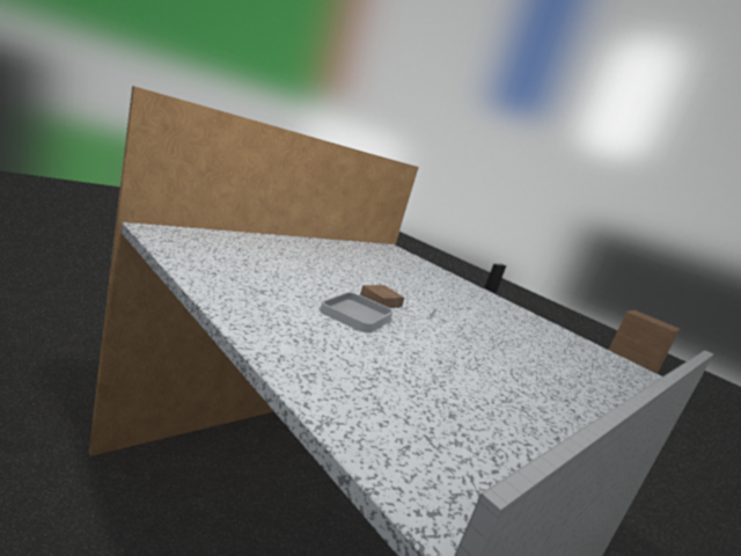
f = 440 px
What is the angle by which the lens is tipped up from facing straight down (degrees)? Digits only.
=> 74
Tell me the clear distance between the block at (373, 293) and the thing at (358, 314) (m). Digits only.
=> 0.027
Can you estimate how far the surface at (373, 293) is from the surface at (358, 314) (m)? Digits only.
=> 0.117
